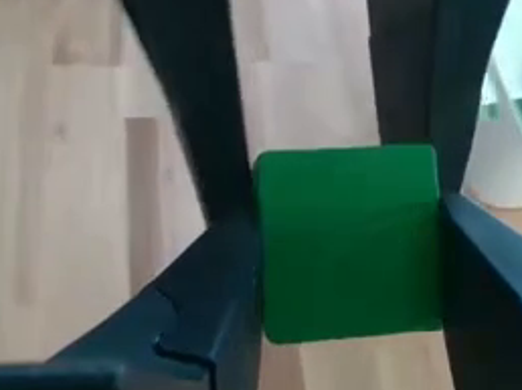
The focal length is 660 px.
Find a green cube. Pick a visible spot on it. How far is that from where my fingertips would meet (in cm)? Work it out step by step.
Where the fingertips would meet: at (346, 226), depth ≈ 10.9 cm
Green cube: at (346, 197), depth ≈ 10.0 cm
Ahead = object depth - fingertip depth = 10.0 - 10.9 = -0.9 cm
Right of the fingertips ≈ -0.1 cm
Down from the fingertips ≈ -0.6 cm
Total distance = √(ahead² + right² + down²) = √((-0.9)² + (-0.1)² + (-0.6)²) = 1.1 cm
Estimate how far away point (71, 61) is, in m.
0.42
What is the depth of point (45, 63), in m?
0.41
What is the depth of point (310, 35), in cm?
48.3
